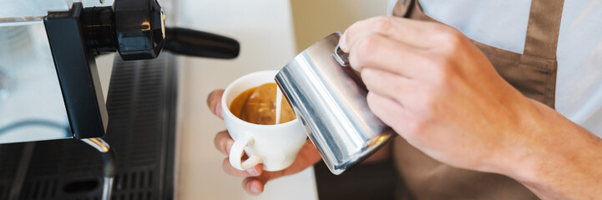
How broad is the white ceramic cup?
roughly 3.6 inches
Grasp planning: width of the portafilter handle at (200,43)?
roughly 1.0 inches
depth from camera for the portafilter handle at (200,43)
roughly 26.8 inches
